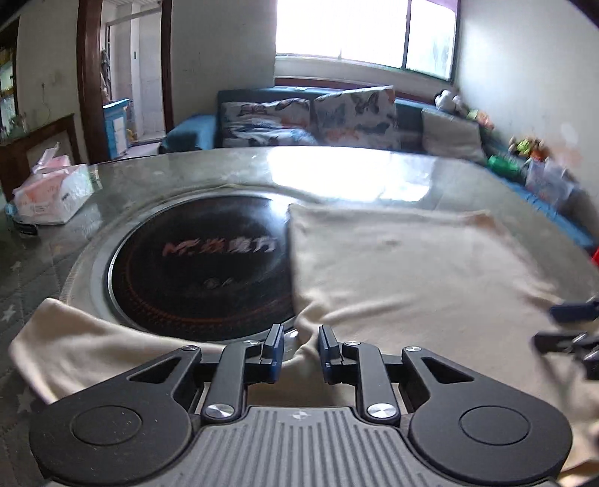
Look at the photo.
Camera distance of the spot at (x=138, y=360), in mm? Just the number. 162
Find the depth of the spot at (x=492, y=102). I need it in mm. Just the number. 1895
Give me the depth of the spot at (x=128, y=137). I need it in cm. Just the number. 301.3
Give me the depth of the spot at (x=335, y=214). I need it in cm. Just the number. 31.5
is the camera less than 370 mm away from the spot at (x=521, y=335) Yep.
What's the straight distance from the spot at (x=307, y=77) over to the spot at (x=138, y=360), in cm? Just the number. 254.2
